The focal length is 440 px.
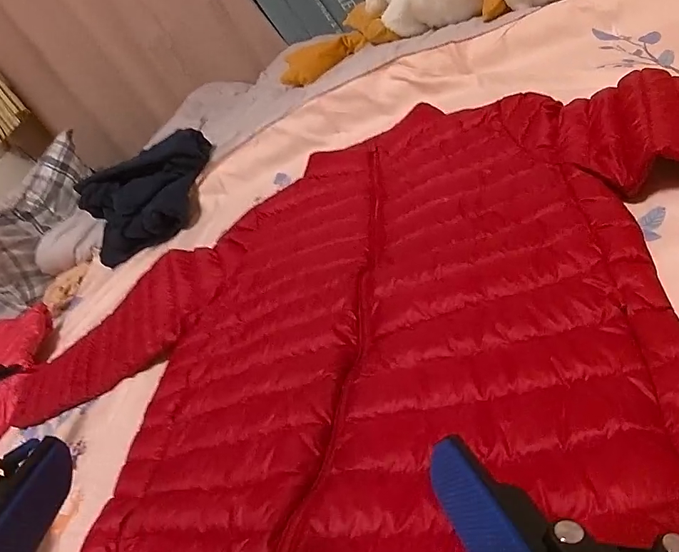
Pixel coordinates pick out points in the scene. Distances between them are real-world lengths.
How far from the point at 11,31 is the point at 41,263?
1.117 metres

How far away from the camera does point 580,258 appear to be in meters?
0.239

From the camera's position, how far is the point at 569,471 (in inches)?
5.94

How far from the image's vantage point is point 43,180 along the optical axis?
1149 mm

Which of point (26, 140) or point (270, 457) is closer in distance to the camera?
point (270, 457)

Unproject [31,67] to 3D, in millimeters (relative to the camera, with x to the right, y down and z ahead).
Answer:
(-1169, -888, 1298)

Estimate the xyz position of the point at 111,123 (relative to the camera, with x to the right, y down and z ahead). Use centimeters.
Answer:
(-85.6, -62.2, 147.6)

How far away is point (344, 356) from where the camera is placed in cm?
28.3

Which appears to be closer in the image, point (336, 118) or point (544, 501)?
point (544, 501)

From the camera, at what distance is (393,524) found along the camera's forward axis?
16.3cm

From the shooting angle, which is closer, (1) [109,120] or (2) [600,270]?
(2) [600,270]

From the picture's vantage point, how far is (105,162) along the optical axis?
5.167 ft

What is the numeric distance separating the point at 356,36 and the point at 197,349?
0.867m

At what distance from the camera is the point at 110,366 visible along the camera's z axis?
0.475 m

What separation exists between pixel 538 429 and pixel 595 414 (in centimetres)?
2.9

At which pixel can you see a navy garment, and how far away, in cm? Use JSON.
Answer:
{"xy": [149, 195], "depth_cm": 77.2}

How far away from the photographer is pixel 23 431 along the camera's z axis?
0.507 metres

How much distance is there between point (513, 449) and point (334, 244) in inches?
10.27
